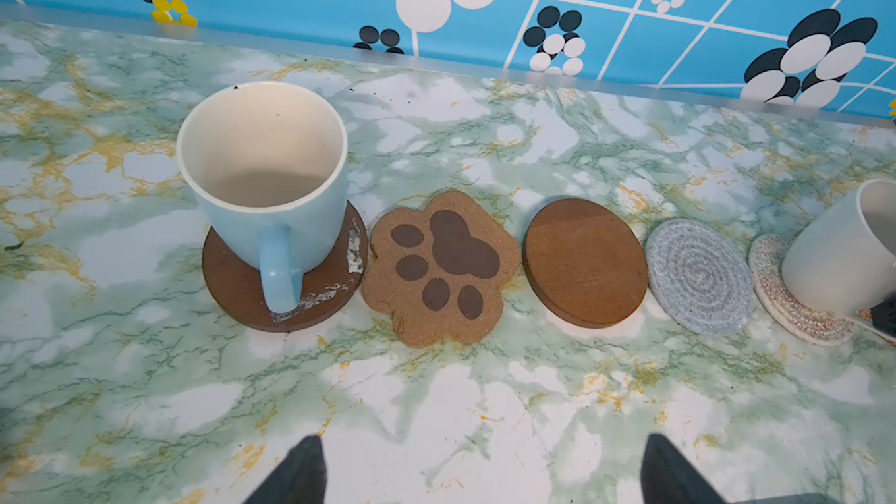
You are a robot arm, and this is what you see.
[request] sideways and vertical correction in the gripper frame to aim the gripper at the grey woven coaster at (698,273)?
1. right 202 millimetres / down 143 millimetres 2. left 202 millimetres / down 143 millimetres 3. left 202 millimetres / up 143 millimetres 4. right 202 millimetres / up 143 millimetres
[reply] 1
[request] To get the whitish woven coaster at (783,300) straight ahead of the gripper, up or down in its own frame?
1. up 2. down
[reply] 2
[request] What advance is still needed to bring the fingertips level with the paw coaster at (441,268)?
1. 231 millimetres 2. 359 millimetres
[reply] 1
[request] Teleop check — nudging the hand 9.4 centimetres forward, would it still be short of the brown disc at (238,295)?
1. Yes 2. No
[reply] 1
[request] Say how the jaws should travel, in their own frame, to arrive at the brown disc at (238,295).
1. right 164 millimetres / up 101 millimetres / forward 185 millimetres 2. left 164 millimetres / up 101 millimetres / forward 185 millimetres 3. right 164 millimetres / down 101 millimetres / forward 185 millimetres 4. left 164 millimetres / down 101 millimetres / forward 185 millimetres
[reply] 4
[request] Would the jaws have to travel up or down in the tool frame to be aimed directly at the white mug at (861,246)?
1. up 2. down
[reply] 2
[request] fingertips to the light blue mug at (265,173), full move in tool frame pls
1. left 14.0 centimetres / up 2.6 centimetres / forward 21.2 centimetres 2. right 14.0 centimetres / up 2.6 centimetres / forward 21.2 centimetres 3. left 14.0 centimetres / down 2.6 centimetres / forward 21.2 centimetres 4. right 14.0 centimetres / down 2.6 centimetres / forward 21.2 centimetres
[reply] 3
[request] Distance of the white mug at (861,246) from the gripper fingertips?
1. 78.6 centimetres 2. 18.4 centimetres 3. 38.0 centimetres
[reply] 3
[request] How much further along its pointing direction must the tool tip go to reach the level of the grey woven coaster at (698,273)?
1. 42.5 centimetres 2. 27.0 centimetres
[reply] 2
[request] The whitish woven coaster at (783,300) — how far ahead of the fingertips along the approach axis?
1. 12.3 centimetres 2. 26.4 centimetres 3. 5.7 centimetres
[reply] 2
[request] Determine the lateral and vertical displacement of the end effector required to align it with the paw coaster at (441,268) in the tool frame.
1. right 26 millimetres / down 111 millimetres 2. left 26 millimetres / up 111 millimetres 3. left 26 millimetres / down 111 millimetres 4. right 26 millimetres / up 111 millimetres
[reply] 3
